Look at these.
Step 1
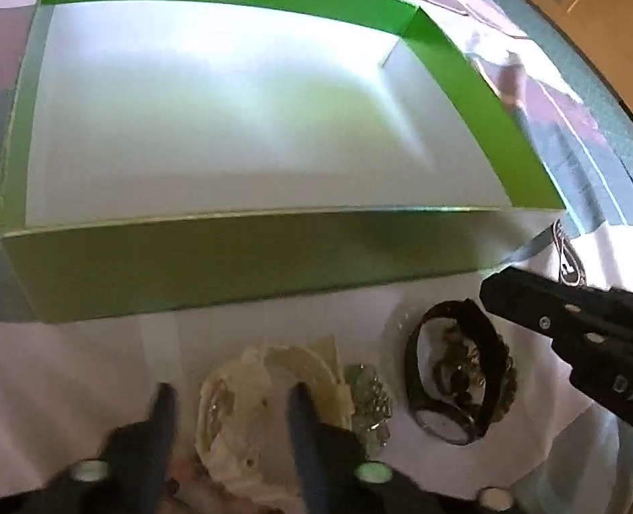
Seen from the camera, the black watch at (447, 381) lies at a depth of 20.8cm.
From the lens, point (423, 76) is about 30.5cm away.
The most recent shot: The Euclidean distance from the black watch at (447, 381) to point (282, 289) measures 10.3cm.
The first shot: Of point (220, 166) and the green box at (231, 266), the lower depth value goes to the green box at (231, 266).
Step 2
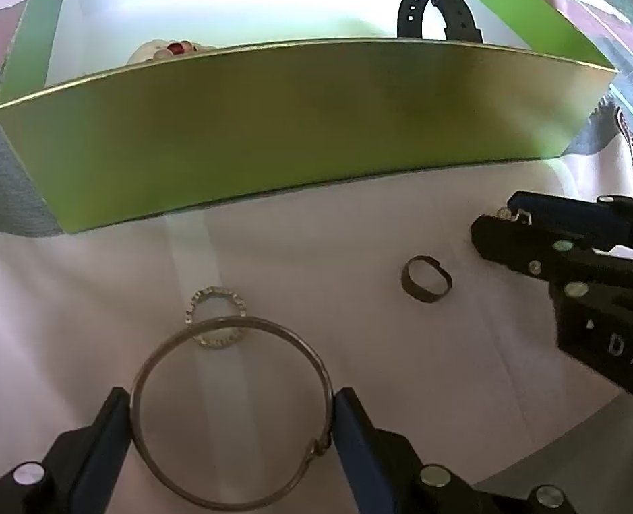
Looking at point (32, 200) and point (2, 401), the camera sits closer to point (2, 401).
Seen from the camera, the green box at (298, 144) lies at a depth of 14.9cm.
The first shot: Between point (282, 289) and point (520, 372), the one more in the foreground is point (282, 289).
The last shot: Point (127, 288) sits 13.9cm from the camera.
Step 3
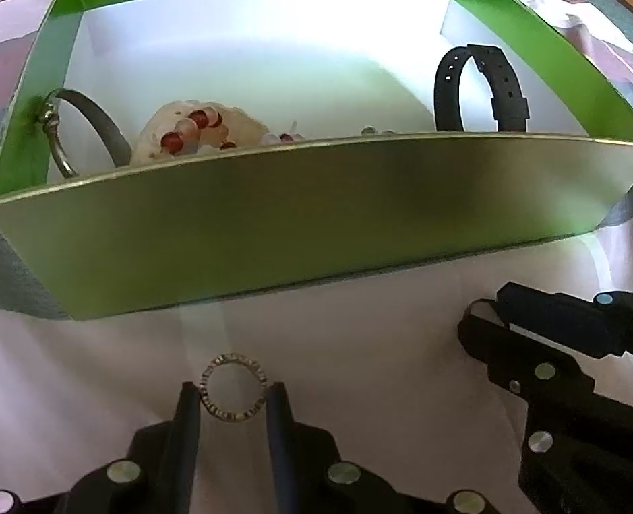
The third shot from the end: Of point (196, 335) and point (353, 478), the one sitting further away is point (196, 335).
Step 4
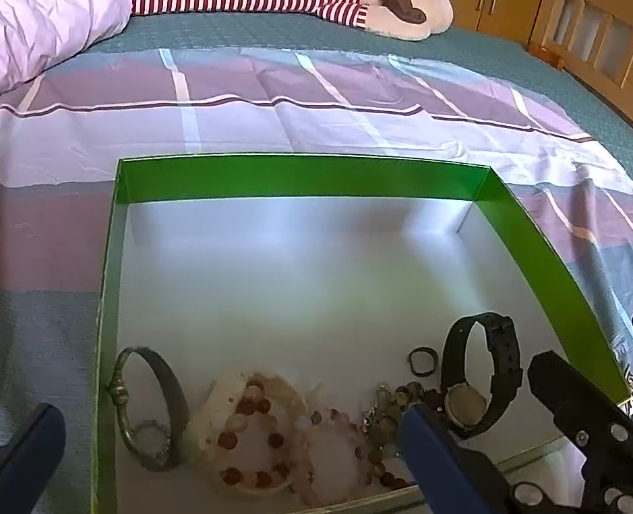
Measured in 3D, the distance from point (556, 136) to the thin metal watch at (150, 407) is 75.4cm.
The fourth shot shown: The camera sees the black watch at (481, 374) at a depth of 25.9cm.
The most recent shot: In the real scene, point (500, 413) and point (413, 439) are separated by 13.2cm, point to point.
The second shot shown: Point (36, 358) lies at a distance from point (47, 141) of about 7.6cm.
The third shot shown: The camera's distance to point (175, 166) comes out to 8.9cm.
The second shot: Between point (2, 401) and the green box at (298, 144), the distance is 14.4cm.
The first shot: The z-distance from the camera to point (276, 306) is 19.0cm.
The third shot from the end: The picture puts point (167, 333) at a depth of 13.4cm.
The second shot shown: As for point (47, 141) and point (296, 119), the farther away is point (296, 119).
